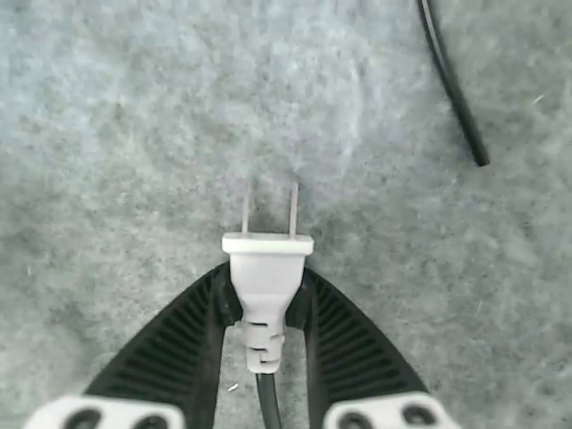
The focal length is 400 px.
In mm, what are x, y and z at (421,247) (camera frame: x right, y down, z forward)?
(38, 10, 121)

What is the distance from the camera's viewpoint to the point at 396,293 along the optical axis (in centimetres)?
12.4

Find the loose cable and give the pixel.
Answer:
(450, 80)

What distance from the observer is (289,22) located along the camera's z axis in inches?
4.05

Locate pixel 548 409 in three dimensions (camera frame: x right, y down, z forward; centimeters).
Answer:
(8.7, 6.7, 13.8)

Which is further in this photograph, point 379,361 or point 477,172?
point 477,172

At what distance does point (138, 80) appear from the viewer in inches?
4.11

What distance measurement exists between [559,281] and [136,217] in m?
0.129

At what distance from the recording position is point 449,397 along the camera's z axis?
0.441 feet

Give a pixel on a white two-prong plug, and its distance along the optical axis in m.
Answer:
[266,261], 0.108 m

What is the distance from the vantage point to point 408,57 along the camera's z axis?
0.350 ft

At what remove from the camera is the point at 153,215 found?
11.4 centimetres

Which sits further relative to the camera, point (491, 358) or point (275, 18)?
point (491, 358)

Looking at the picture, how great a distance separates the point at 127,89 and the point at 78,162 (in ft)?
0.078

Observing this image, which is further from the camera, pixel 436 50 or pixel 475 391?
pixel 475 391

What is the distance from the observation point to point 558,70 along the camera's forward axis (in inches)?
4.33

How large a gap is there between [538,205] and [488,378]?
0.194ft

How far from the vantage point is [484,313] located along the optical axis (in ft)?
0.418

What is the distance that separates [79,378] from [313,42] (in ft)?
0.396
